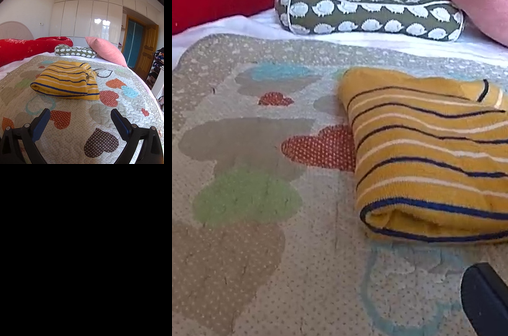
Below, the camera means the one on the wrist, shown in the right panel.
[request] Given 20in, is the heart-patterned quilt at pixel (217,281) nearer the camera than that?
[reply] Yes.
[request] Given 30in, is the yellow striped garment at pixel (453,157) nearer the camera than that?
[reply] Yes.
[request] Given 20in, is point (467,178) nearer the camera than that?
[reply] Yes.
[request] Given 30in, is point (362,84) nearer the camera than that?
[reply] Yes.
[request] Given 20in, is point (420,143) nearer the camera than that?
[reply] Yes.
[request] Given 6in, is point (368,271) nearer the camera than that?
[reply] No.
